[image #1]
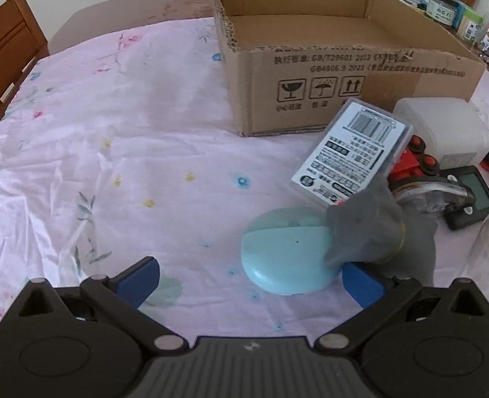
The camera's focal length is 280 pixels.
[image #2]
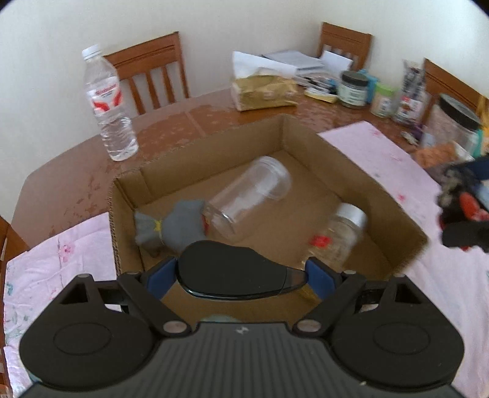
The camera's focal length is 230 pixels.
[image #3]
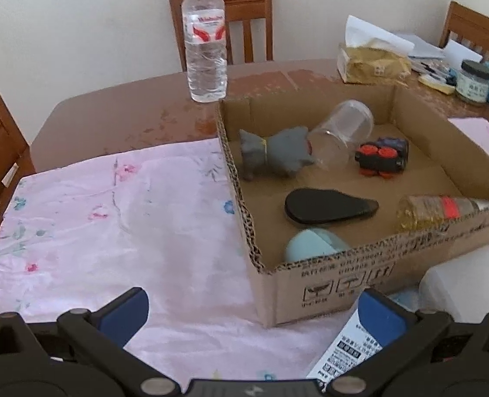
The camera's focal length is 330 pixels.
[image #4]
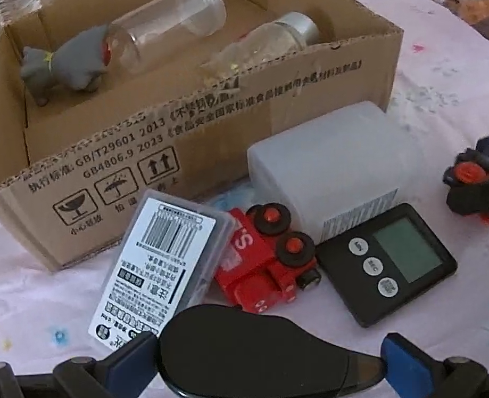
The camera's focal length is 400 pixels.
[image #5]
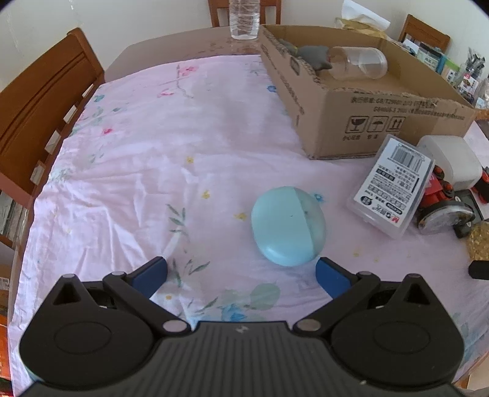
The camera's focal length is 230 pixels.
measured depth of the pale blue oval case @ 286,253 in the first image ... 14 centimeters.
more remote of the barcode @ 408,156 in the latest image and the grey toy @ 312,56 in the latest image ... The grey toy.
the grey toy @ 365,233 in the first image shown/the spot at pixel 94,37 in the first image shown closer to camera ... The grey toy @ 365,233 in the first image shown.
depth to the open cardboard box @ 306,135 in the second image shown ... 28 centimeters.
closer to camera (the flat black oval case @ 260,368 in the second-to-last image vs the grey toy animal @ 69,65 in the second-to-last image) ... The flat black oval case.
